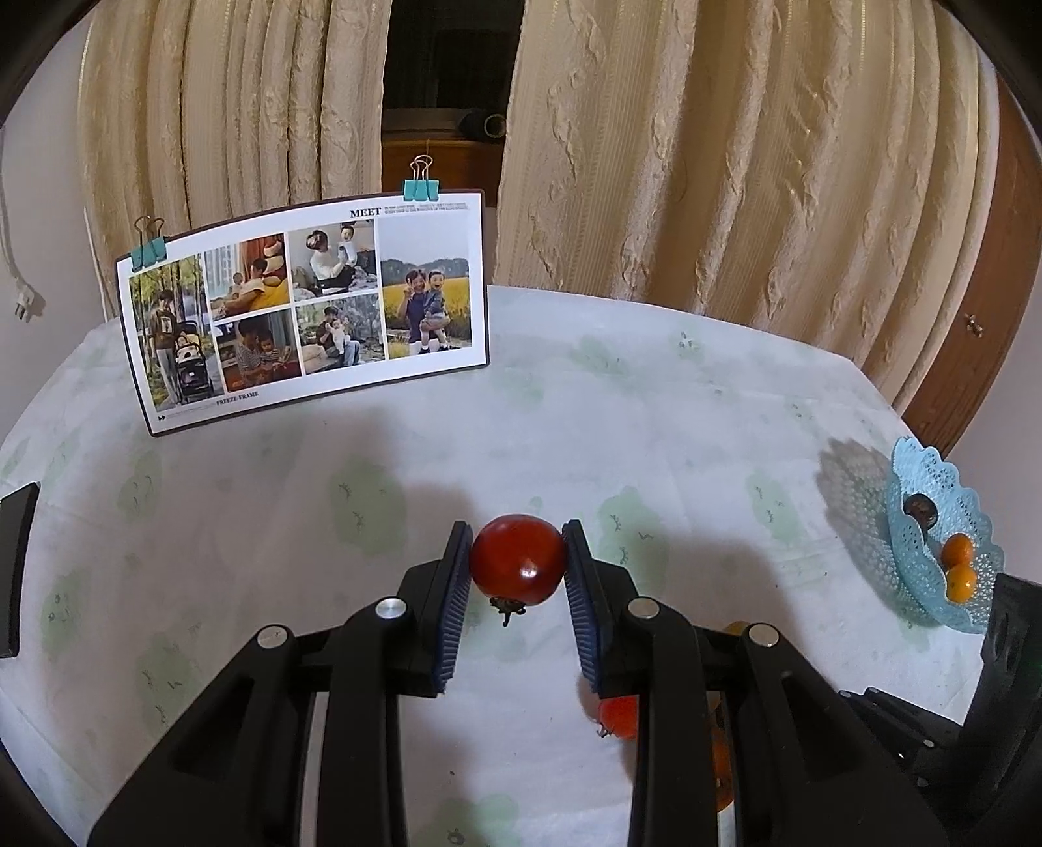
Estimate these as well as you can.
A gripper closing on the red tomato near <519, 551> needs an opening of about 3.0 cm.
